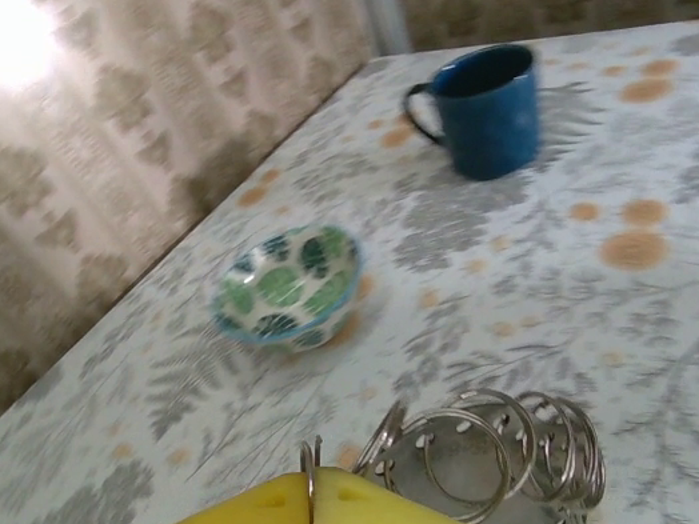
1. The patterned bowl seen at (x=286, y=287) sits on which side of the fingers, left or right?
left
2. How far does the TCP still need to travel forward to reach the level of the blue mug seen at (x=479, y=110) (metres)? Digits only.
0.377
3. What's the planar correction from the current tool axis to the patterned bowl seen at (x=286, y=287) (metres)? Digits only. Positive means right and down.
[-0.018, 0.107]
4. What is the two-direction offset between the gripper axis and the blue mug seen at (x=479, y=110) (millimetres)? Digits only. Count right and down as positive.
[139, -33]
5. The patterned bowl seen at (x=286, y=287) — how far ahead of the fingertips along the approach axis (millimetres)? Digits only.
338
